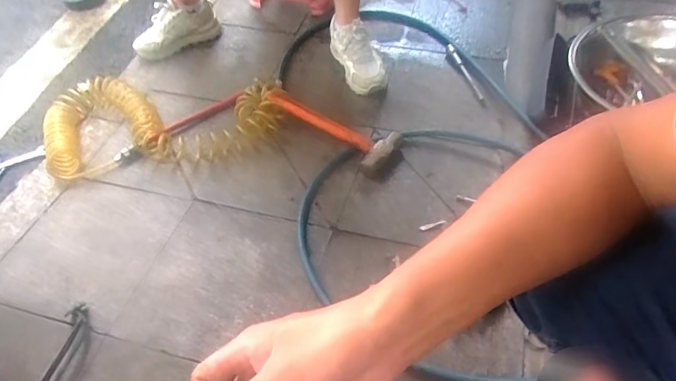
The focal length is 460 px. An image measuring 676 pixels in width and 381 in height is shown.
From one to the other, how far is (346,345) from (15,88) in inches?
51.42

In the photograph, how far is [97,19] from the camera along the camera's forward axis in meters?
1.34

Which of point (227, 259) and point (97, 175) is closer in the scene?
point (227, 259)

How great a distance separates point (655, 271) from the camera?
36.8 centimetres

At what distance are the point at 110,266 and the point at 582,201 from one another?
79.5 cm

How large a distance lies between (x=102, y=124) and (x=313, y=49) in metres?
0.55

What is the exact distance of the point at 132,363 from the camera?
0.72 m

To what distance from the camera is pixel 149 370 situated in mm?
713

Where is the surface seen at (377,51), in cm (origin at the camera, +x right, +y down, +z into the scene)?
(9.9, -34.7, 115.3)

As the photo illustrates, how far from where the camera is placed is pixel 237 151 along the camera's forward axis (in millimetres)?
991

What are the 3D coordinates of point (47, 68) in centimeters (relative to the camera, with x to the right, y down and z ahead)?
(-78.0, -32.8, 123.6)

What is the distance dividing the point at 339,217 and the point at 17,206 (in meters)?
0.66

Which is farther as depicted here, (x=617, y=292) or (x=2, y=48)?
(x=2, y=48)

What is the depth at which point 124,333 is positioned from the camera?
0.75 m

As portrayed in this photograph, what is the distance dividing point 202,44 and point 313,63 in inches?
12.76

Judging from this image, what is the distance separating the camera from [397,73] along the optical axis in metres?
1.14

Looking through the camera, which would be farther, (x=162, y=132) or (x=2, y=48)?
(x=2, y=48)

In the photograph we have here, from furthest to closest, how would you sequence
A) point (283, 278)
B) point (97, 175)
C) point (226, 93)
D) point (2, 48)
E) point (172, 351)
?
point (2, 48)
point (226, 93)
point (97, 175)
point (283, 278)
point (172, 351)

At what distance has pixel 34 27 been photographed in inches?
52.89

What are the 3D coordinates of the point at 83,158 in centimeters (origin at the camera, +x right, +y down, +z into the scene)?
(-56.6, -7.0, 102.3)

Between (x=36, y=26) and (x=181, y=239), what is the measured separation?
3.103ft

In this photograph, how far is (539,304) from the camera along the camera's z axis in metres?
0.39

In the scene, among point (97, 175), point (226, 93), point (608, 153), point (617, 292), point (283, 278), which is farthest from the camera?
point (226, 93)
